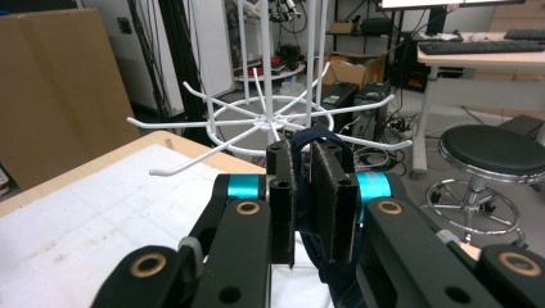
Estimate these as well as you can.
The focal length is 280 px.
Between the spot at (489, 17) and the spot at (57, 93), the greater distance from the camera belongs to the spot at (489, 17).
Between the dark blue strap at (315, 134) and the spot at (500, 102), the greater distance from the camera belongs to the spot at (500, 102).
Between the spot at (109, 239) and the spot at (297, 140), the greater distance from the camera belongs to the spot at (109, 239).
